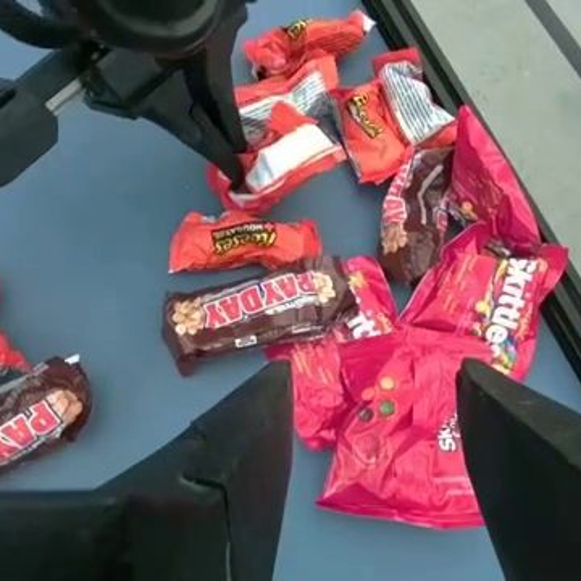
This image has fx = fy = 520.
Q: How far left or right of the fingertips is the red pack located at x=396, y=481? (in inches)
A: 0.8 inches right, approximately.
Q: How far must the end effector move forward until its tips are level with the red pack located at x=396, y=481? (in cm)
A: 8.7 centimeters along the approach axis.
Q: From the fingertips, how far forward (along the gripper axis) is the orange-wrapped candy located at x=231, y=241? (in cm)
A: Close to 15.5 centimeters.
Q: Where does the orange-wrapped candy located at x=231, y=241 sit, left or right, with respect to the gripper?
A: For the orange-wrapped candy located at x=231, y=241, it's left.
